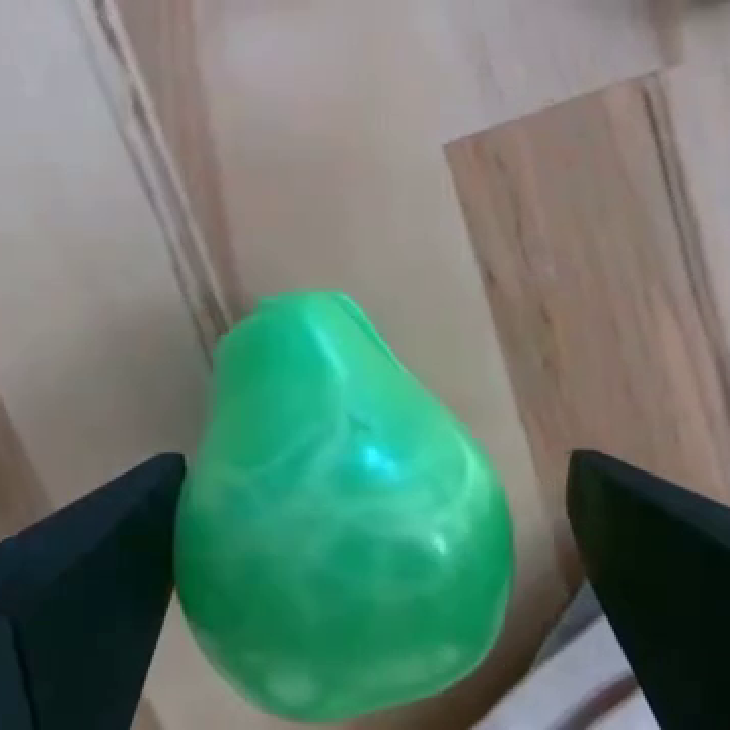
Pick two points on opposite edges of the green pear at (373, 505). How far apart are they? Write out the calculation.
True size ≈ 4.5 cm
Endpoints: (179, 505), (507, 505)
Apparent size = 507 − 179 = 328 px
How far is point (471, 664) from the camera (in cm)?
8.8
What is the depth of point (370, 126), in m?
0.111
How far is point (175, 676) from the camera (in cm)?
13.3
